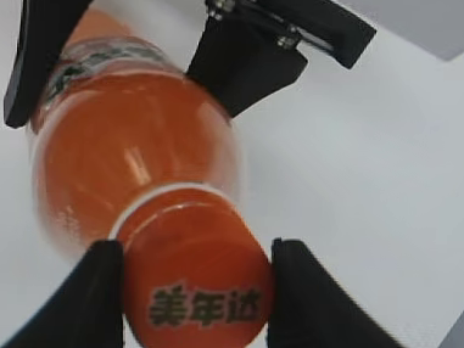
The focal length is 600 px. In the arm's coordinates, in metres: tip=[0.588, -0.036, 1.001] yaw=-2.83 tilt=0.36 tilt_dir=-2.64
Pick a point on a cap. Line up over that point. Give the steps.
Cap: pixel (196, 302)
Spot straight below the gripper: (199, 290)
Error right in the image ~ -0.004 m
Error up in the image ~ 0.003 m
Image right, in the arm's axes = (cos(yaw), sin(yaw)) = (cos(-2.83), sin(-2.83)) = (-0.952, -0.307)
Image up, in the arm's axes = (-sin(yaw), cos(yaw)) = (0.307, -0.952)
Move = error right * image right + error up * image up = -0.004 * (-0.952, -0.307) + 0.003 * (0.307, -0.952) = (0.005, -0.002) m
Goal = tip + move = (0.588, -0.036) + (0.005, -0.002) = (0.593, -0.038) m
Length of the move = sqrt(0.005**2 + (-0.002)**2) = 0.005 m
Lined up already (within 0.02 m)? 0.005 < 0.02, so yes
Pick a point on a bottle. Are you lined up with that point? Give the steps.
Bottle: pixel (124, 152)
Spot straight below the gripper: (199, 290)
Error right in the image ~ -0.005 m
Error up in the image ~ 0.017 m
Image right, in the arm's axes = (cos(yaw), sin(yaw)) = (cos(-2.83), sin(-2.83)) = (-0.952, -0.307)
Image up, in the arm's axes = (-sin(yaw), cos(yaw)) = (0.307, -0.952)
Move = error right * image right + error up * image up = -0.005 * (-0.952, -0.307) + 0.017 * (0.307, -0.952) = (0.010, -0.015) m
Goal = tip + move = (0.588, -0.036) + (0.010, -0.015) = (0.598, -0.051) m
Length of the move = sqrt(0.010**2 + (-0.015)**2) = 0.018 m
Lined up (within 0.02 m)? 0.018 < 0.02, so yes
